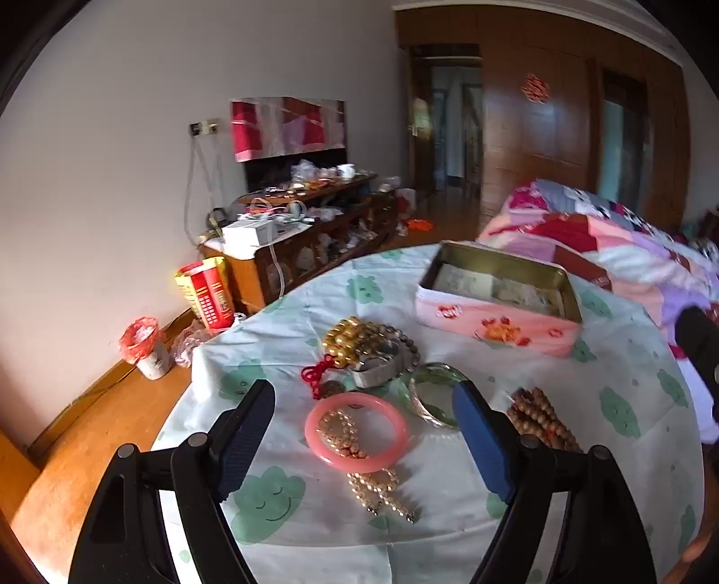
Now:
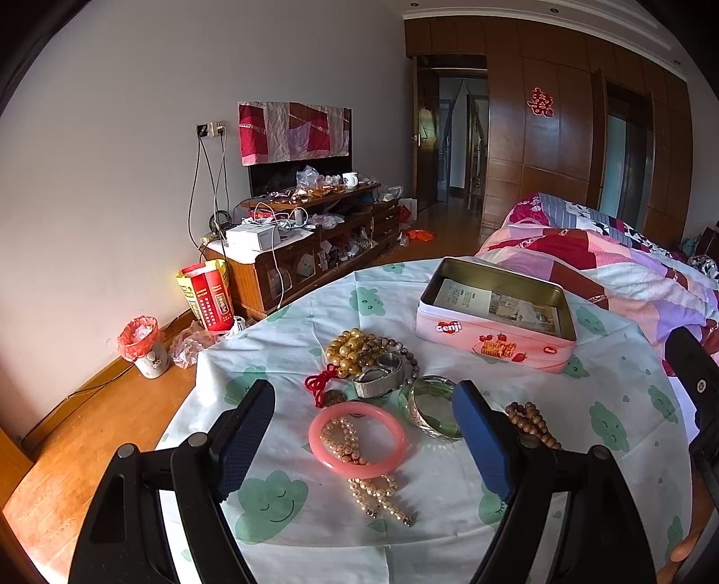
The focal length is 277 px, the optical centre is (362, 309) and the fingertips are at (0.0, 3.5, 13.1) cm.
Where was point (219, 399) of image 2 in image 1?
[214, 394]
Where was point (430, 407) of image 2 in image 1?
[432, 396]
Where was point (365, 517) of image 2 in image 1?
[365, 514]
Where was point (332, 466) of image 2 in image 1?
[330, 461]
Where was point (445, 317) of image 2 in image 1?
[445, 302]
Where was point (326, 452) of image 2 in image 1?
[324, 445]
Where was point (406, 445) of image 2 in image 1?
[407, 436]
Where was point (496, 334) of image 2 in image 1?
[499, 317]
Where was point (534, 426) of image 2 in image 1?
[543, 413]
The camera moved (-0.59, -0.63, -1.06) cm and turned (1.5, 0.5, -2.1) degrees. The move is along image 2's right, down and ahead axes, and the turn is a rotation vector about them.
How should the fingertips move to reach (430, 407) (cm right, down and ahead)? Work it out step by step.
Same point in image 1: (432, 396)
Lens distortion: small
Without the rotation = (432, 396) rotated by (-1.5, -0.5, 2.1) degrees = (427, 406)
Shift in x = 427 - 430 = -3 px, too small to triangulate
Depth ≈ 24.2 cm
Right of the camera ≈ 6.3 cm
Down from the camera ≈ 9.1 cm
Offset = (right, down, depth) - fingertips = (6.3, 9.1, 24.2) - (0.0, 3.5, 13.1) = (6.3, 5.6, 11.1) cm
If I closed now, would that point be between the fingertips? no
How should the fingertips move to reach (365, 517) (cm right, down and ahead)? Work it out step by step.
Same point in image 1: (365, 514)
Lens distortion: too large to triangulate
Depth ≈ 15.3 cm
Right of the camera ≈ 0.2 cm
Down from the camera ≈ 14.5 cm
Offset = (right, down, depth) - fingertips = (0.2, 14.5, 15.3) - (0.0, 3.5, 13.1) = (0.2, 11.0, 2.2) cm
If I closed now, would that point be between the fingertips? no
